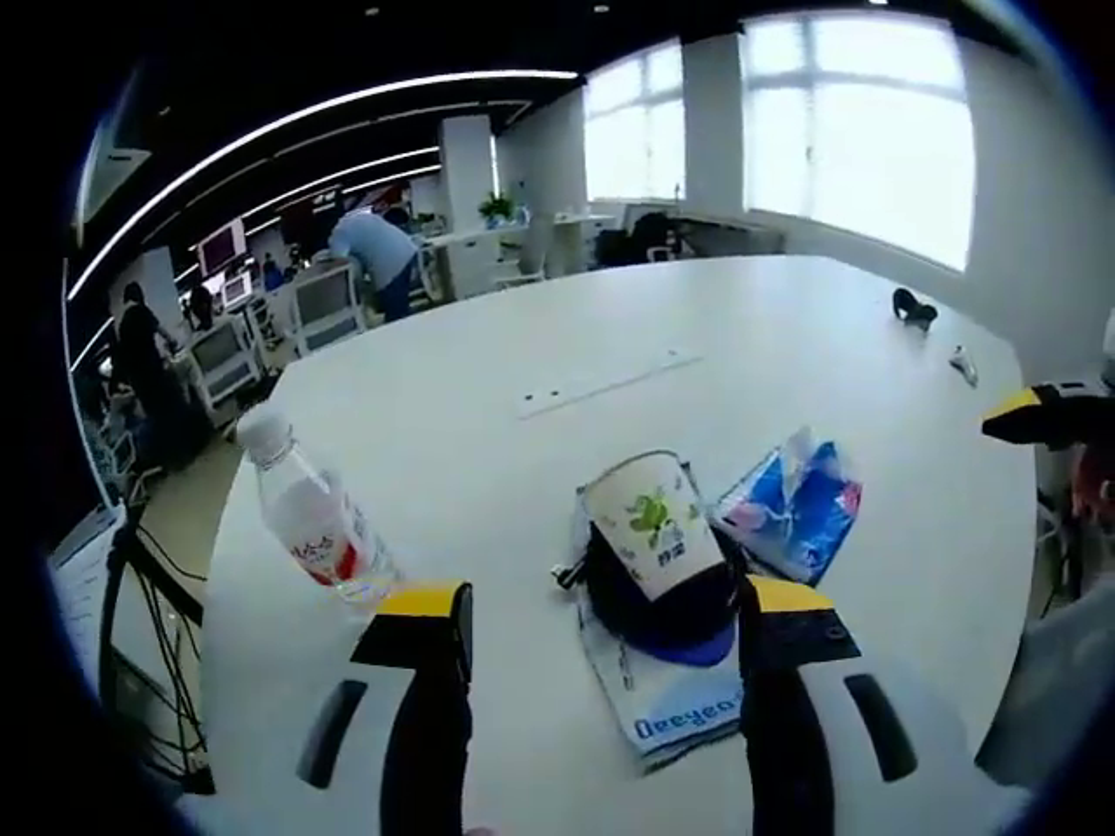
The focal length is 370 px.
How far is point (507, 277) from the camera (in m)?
2.549
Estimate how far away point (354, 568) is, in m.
0.180
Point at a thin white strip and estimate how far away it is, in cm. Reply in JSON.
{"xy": [427, 169], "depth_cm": 429.5}
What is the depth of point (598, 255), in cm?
261.6
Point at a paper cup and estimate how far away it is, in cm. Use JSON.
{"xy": [645, 505], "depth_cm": 20.8}
